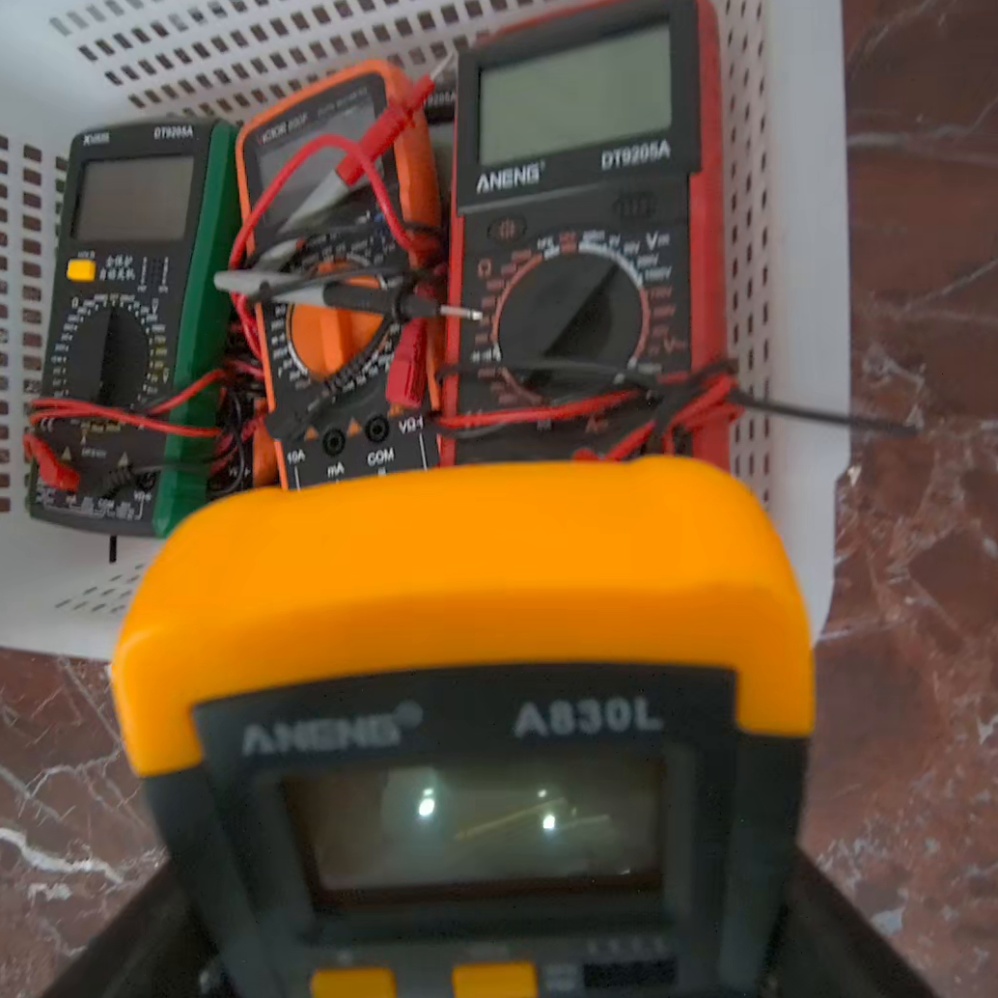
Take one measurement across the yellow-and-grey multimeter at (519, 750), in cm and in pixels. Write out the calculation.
Physical span ≈ 6.0 cm
Edges: (127, 750), (804, 750)
Span in pixels = 804 - 127 = 677 px
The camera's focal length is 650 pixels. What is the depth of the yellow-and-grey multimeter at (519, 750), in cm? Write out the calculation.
Distance = focal length · physical span / span in pixels = 650 · 6.0 / 677 = 5.8 cm
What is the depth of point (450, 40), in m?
0.280
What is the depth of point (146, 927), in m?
0.061
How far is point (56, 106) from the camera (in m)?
0.311
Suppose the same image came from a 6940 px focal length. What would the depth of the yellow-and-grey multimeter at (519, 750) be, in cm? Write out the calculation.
Distance = focal length · physical span / span in pixels = 6940 · 6.0 / 677 = 61.5 cm
